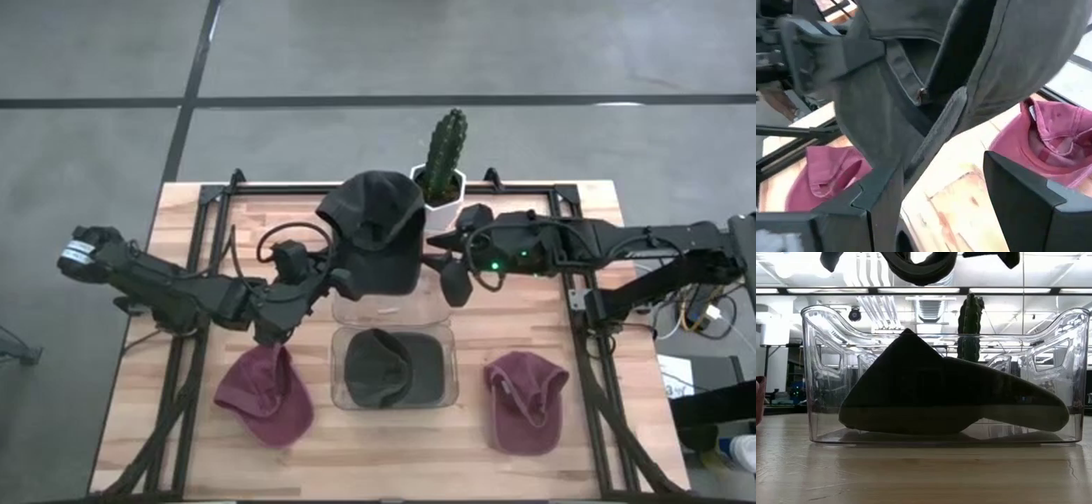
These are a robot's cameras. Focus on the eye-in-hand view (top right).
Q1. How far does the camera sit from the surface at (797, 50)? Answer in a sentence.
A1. The surface at (797, 50) appears at a camera distance of 7.2 inches.

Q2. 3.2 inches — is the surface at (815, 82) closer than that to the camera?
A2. no

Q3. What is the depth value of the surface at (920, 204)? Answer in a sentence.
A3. From where the picture was taken, the surface at (920, 204) is about 17.7 inches away.

